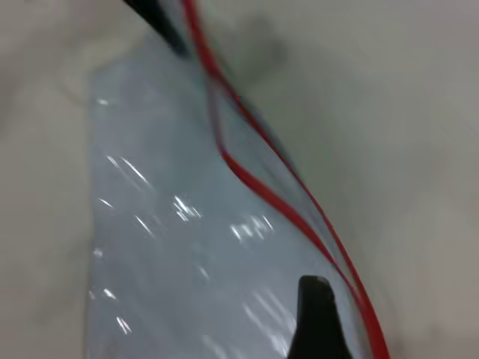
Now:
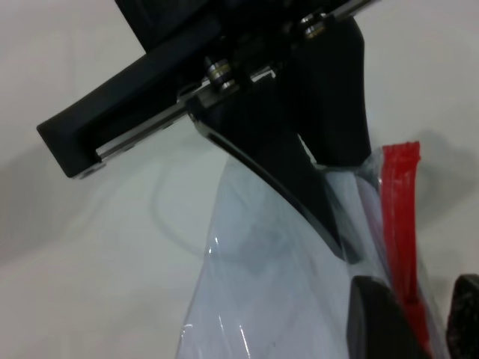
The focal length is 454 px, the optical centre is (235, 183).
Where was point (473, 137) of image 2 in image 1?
[339, 59]
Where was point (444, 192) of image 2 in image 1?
[320, 100]
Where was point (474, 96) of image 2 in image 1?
[339, 29]
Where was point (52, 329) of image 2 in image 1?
[10, 241]
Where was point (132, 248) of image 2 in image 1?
[77, 167]
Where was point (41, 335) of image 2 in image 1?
[0, 248]
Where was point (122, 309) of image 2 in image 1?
[74, 216]
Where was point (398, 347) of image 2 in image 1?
on the gripper
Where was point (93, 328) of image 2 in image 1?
[50, 234]
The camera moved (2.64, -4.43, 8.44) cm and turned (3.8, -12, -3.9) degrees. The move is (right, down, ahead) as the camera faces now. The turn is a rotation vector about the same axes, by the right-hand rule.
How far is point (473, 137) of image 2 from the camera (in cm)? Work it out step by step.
Same point in image 1: (339, 59)
Lens distortion: small
With the camera's turn undone = (339, 59) rotated by (-3.8, 12, 3.9) degrees = (451, 94)
Shift in y = 94 - 137 = -43 px
Pixels from centre = 94 - 183 = -89 px
Depth = (focal length · move down - pixels from centre · move ahead) / shift = (454 · (-4.43) - (-89) · 8.44) / (-43) = (-2011.22 - (-751.16)) / (-43) = -1260.06 / (-43) = 29.3 cm
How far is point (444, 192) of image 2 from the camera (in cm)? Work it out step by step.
Same point in image 1: (320, 100)
Lens distortion: small
With the camera's turn undone = (320, 100) rotated by (-3.8, 12, 3.9) degrees = (427, 136)
Shift in y = 136 - 192 = -56 px
Pixels from centre = 136 - 183 = -47 px
Depth = (focal length · move down - pixels from centre · move ahead) / shift = (454 · (-4.43) - (-47) · 8.44) / (-56) = (-2011.22 - (-396.68)) / (-56) = -1614.54 / (-56) = 28.8 cm
